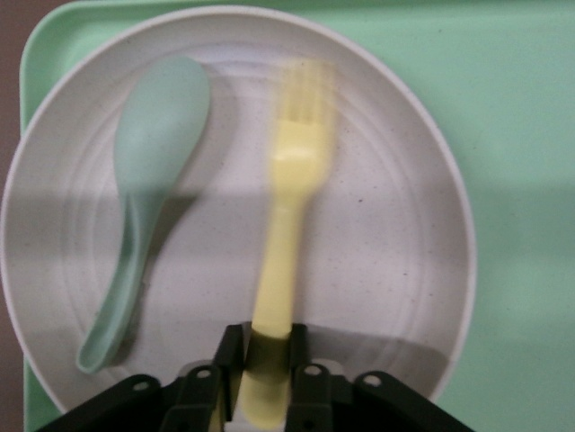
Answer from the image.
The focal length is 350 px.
pixel 194,373 camera distance (centimetres) ... 11.7
fork position in the image ... 286,226
